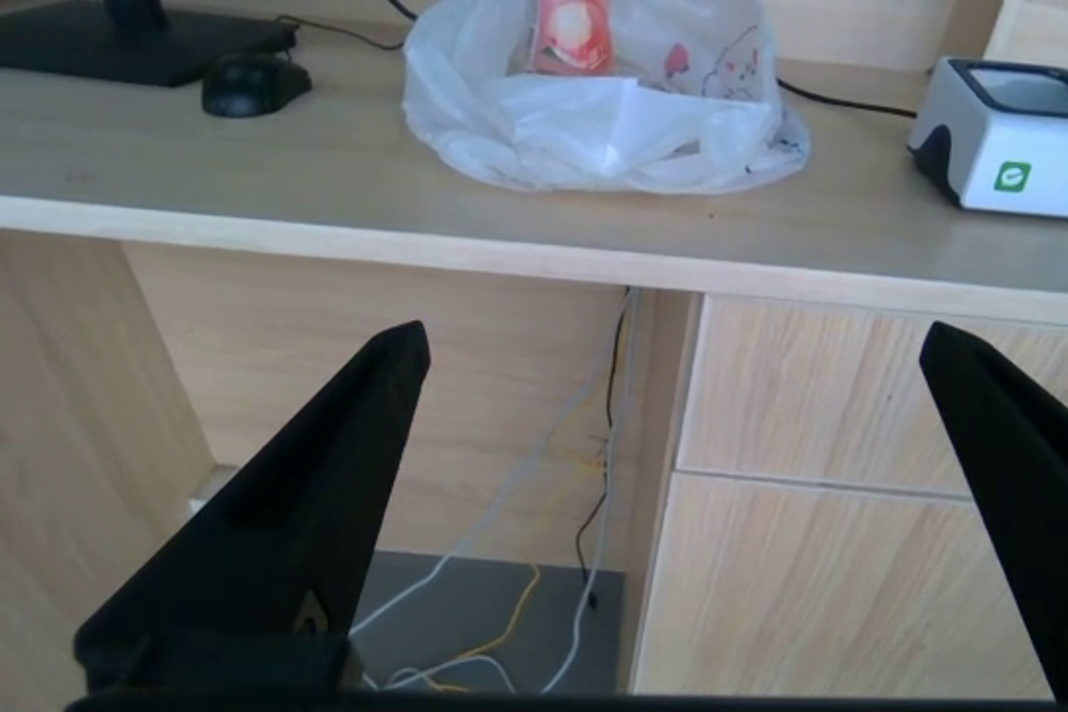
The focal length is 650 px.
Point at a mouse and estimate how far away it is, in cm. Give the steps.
Pixel: (252, 82)
Endpoints: (202, 86), (311, 86)
Apparent size = 311 - 202 = 109 px
Physical size ~ 7.2 cm
Depth = focal length * physical size / apparent size = 650 * 7.2 / 109 = 42.9 cm
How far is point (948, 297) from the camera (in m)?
0.31
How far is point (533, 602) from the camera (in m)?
1.15
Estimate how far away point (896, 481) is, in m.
0.40
